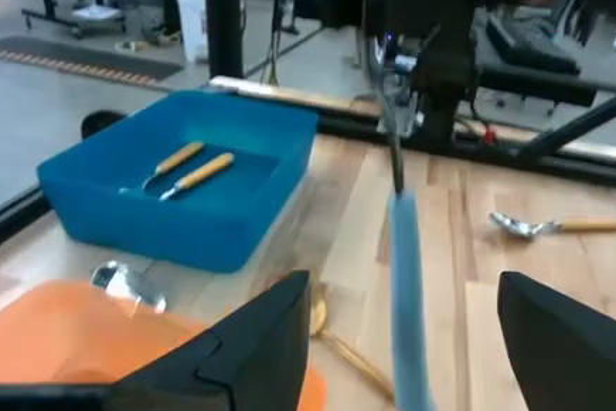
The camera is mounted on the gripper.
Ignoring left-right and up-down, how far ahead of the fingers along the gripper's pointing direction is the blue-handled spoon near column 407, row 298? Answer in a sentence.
The remaining forward travel before the fingers are even with the blue-handled spoon near column 407, row 298 is 0.7in.
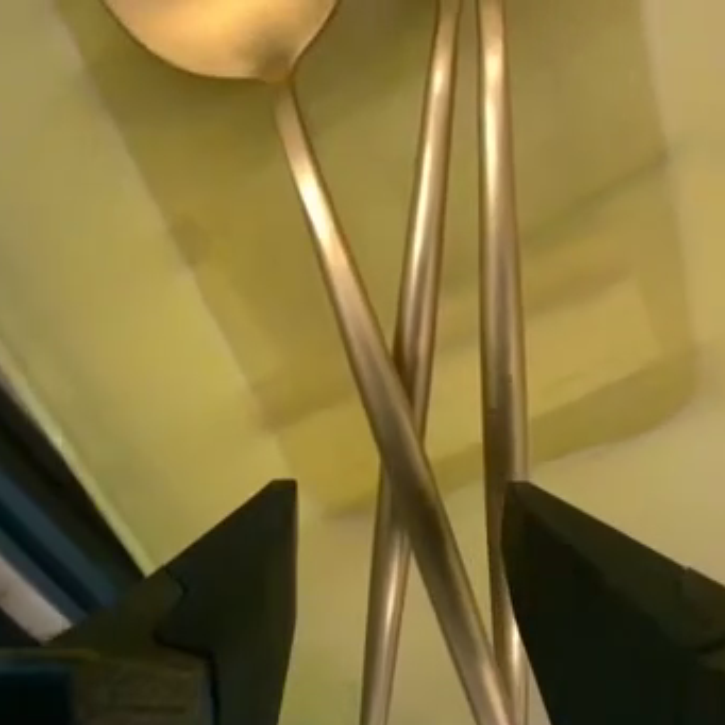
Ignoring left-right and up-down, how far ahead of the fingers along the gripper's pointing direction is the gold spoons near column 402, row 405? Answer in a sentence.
The remaining forward travel before the fingers are even with the gold spoons near column 402, row 405 is 0.5in.
